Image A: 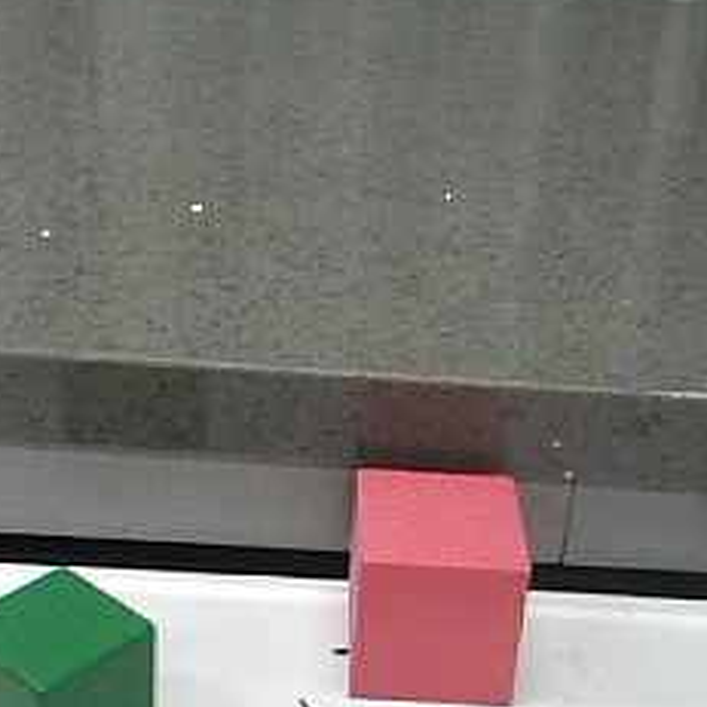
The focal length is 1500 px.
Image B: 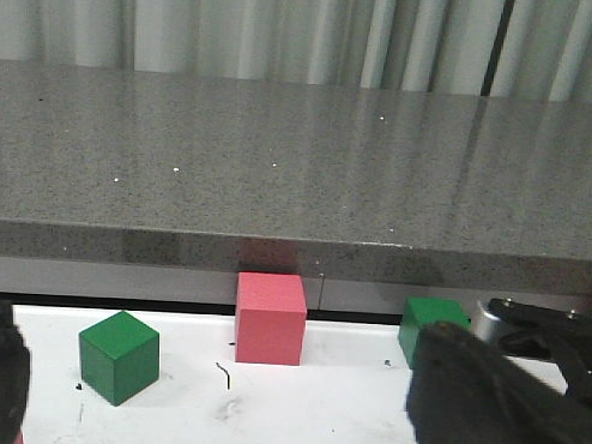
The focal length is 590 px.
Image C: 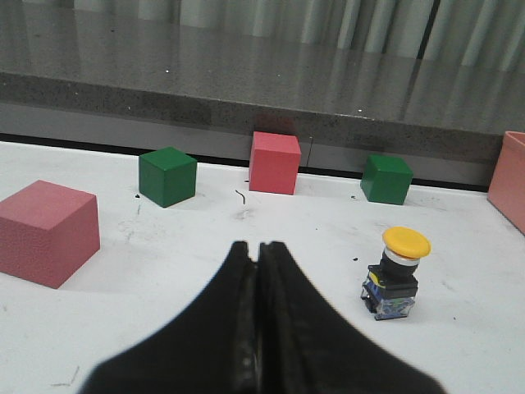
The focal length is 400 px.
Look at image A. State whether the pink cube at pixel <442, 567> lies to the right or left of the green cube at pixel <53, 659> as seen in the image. right
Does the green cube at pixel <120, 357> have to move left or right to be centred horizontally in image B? right
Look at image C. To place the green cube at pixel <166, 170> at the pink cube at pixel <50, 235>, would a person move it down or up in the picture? down
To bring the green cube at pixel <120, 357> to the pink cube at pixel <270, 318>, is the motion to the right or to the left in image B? right
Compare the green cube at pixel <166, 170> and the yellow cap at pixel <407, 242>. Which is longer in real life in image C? the green cube
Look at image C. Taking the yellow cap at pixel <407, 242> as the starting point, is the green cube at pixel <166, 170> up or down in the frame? up
